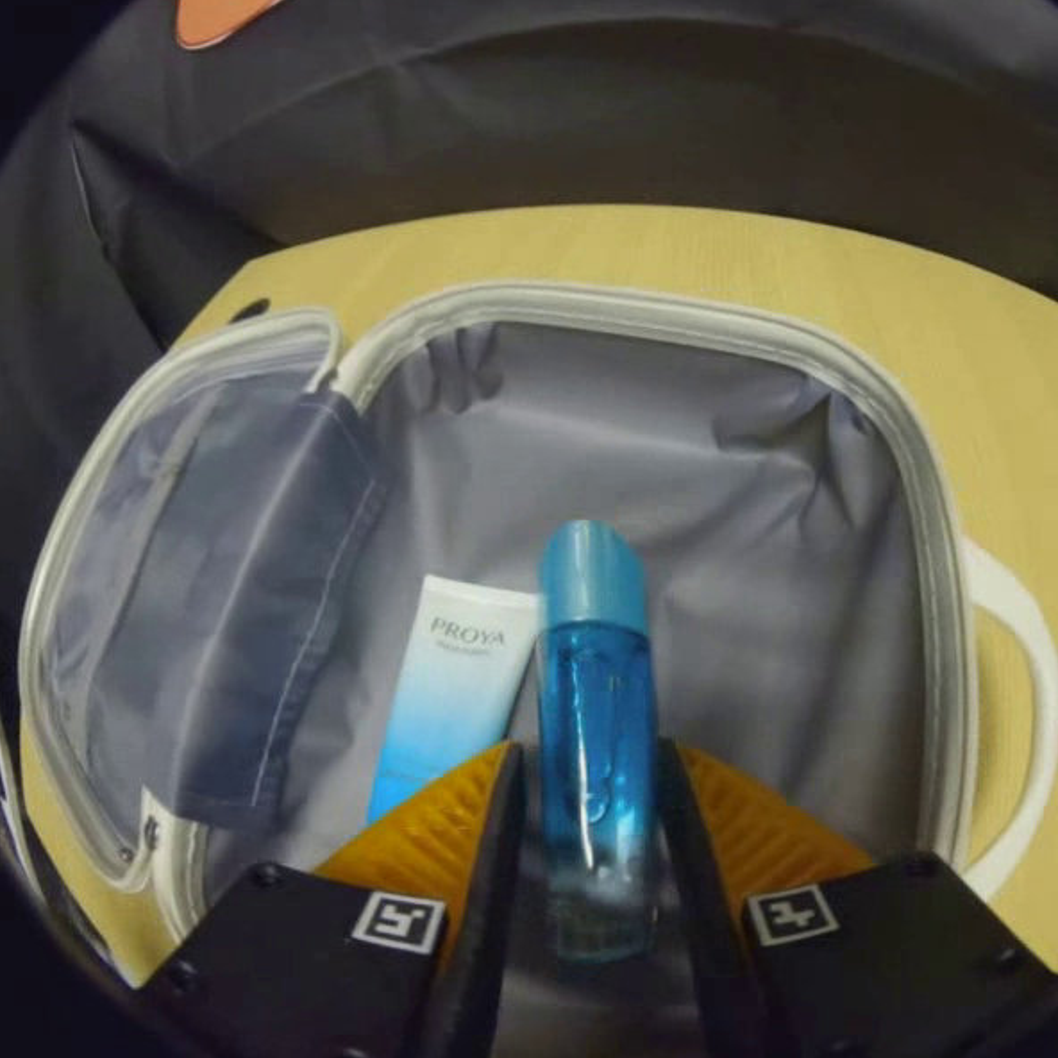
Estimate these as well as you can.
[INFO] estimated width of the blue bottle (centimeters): 2.9
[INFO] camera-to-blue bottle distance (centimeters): 14.2
